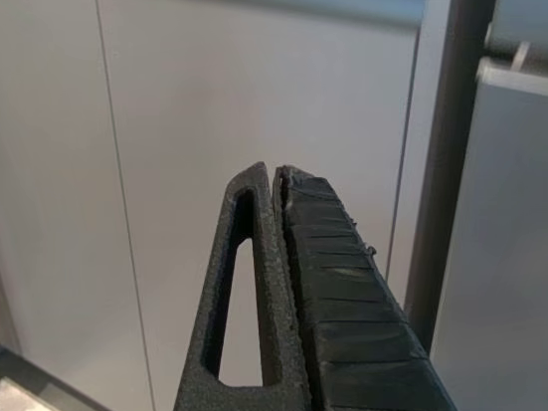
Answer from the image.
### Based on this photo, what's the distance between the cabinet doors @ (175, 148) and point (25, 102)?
8.7 inches.

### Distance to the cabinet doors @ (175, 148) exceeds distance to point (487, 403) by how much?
6.3 inches.

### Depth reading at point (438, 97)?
18.5 inches.

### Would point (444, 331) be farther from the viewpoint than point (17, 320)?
No.

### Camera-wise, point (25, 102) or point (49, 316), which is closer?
Point (25, 102).

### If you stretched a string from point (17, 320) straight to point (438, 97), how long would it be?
31.0 inches.

